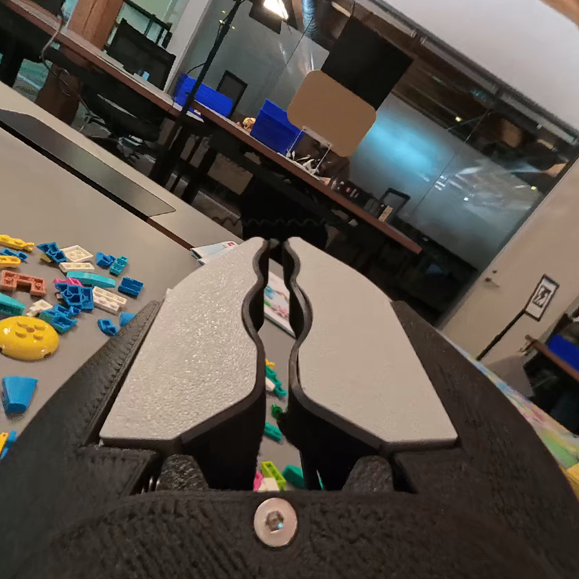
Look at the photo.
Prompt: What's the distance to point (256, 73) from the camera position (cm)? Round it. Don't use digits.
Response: Three hundred fifty-six centimetres.

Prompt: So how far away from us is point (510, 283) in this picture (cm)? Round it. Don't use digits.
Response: Three hundred ninety centimetres.

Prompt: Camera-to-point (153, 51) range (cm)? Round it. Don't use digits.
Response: Two hundred sixty-seven centimetres.

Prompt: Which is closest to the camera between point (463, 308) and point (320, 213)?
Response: Point (320, 213).

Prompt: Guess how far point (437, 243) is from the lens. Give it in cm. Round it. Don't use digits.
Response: Three hundred eighty-eight centimetres.

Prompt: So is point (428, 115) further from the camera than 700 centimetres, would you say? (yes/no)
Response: No.

